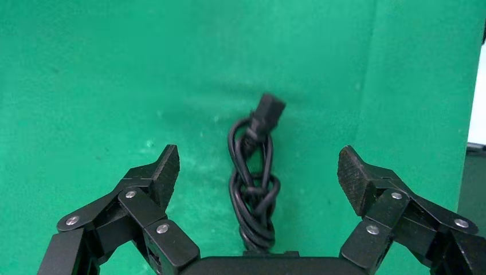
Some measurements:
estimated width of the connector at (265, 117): 2.4 cm.
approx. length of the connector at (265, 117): 4.1 cm.
